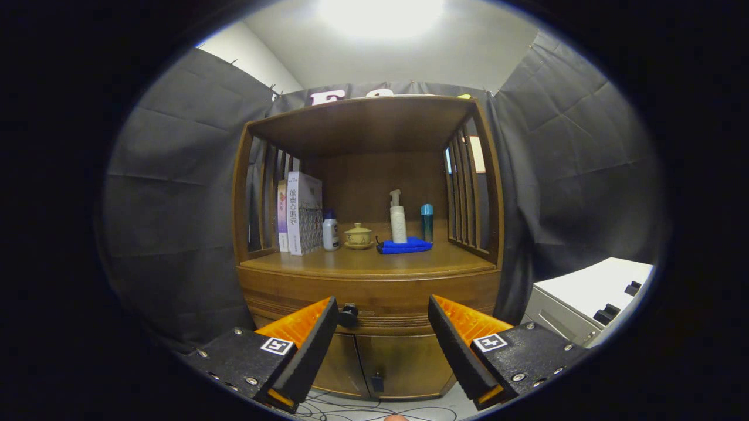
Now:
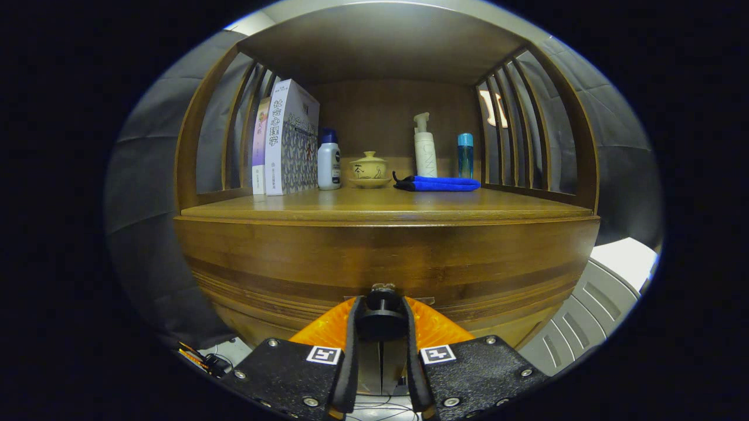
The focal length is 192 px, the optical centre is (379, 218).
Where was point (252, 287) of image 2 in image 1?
[287, 307]
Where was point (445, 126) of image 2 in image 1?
[417, 191]
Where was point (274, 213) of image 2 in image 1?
[301, 273]
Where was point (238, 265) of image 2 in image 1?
[280, 296]
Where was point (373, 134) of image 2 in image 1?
[363, 202]
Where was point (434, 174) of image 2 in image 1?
[404, 237]
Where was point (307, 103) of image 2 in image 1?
[312, 186]
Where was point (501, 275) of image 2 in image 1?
[410, 306]
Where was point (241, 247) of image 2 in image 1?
[284, 287]
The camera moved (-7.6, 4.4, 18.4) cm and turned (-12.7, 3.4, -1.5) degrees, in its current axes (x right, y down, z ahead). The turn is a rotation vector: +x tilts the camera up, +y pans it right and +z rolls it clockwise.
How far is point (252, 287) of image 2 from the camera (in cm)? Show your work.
Match in image 1: (287, 307)
Lens distortion: too large to triangulate
Estimated depth ≈ 15.2 cm
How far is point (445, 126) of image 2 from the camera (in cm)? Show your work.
Match in image 1: (417, 191)
Lens distortion: too large to triangulate
Estimated depth ≈ 42.5 cm
